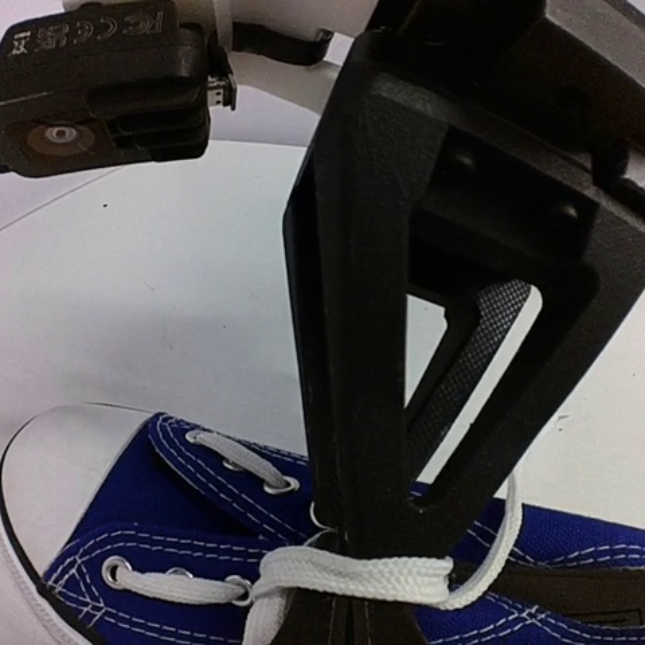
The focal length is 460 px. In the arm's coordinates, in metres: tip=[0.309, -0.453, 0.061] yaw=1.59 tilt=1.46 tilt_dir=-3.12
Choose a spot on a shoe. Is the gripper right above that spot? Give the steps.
Shoe: pixel (140, 518)
Where the gripper would land: (355, 545)
Error right in the picture ~ -0.058 m
Error up in the picture ~ 0.008 m
Picture right, in the arm's axes = (cos(yaw), sin(yaw)) = (cos(1.59), sin(1.59)) = (-0.019, 1.000)
Picture up, in the arm's axes = (-sin(yaw), cos(yaw)) = (-1.000, -0.019)
Move = error right * picture right + error up * picture up = -0.058 * (-0.019, 1.000) + 0.008 * (-1.000, -0.019) = (-0.007, -0.058) m
New position = tip + move = (0.309, -0.453) + (-0.007, -0.058) = (0.302, -0.511) m
Distance to move = sqrt((-0.007)**2 + (-0.058)**2) = 0.058 m
Lined up (within 0.02 m)? 0.058 >= 0.02, so no
